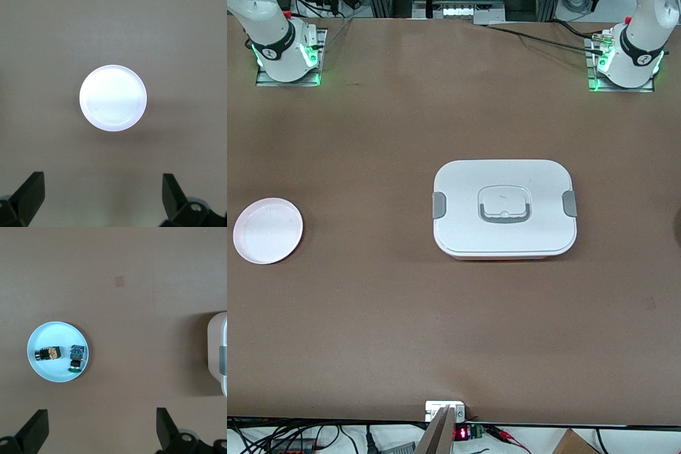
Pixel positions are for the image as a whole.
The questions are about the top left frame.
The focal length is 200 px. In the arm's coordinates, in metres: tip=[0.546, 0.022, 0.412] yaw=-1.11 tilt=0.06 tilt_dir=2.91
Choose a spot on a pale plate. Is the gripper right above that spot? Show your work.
Pale plate: at (113, 98)
Spot straight below the gripper: (118, 103)
Error right in the image ~ -0.015 m
Error up in the image ~ 0.013 m
Image right, in the arm's axes = (cos(yaw), sin(yaw)) = (cos(-1.11), sin(-1.11)) = (0.445, -0.896)
Image up, in the arm's axes = (-sin(yaw), cos(yaw)) = (0.896, 0.445)
Move = error right * image right + error up * image up = -0.015 * (0.445, -0.896) + 0.013 * (0.896, 0.445) = (0.005, 0.019) m
Target = tip + move = (0.546, 0.022) + (0.005, 0.019) = (0.551, 0.041) m
Distance to move = sqrt(0.005**2 + 0.019**2) = 0.01965 m
Lined up (within 0.02 m)? 0.01965 < 0.02, so yes
